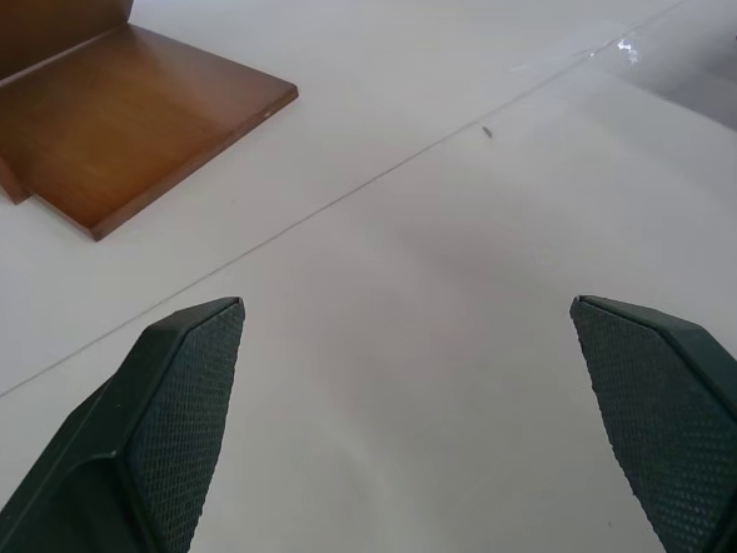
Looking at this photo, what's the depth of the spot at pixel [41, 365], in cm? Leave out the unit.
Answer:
20.1
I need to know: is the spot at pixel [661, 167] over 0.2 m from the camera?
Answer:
yes
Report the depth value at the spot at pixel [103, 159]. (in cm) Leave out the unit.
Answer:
27.7
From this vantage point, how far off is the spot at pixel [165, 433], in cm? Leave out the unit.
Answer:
6.5
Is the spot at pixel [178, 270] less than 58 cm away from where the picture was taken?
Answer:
yes
